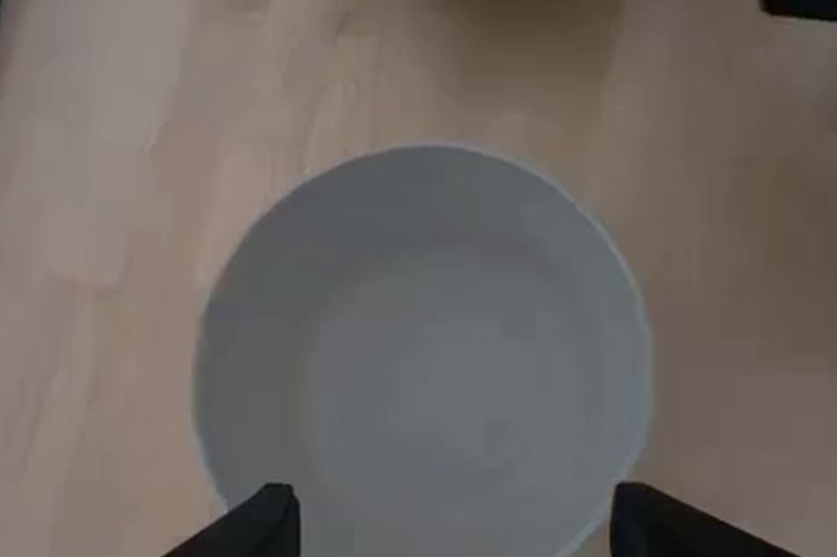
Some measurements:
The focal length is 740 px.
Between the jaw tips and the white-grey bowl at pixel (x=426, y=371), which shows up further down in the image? the jaw tips
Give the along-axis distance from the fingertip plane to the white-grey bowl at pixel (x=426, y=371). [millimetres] 208 millimeters
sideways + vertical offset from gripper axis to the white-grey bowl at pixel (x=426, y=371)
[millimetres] 2 millimeters right; 47 millimeters down
